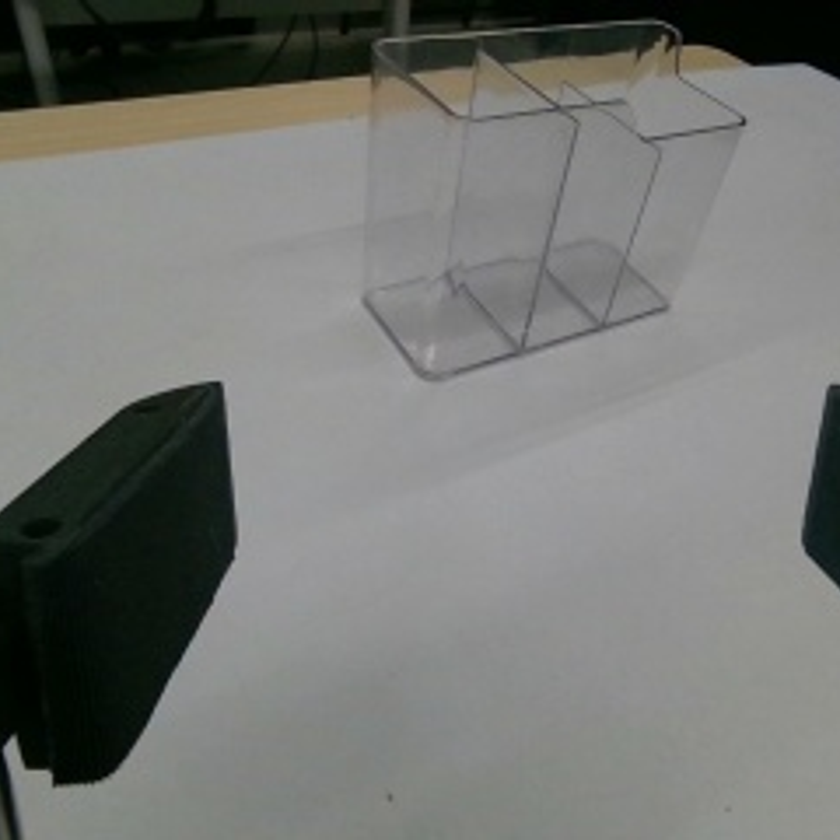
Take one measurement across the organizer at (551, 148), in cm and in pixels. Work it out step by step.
True span ≈ 13.2 cm
Edges: (369, 210), (719, 186)
Span in the image = √((719 - 369)² + (210 - 186)²) = 351 px
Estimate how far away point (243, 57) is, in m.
1.94
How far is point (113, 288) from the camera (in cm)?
29.7
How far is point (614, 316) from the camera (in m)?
0.32
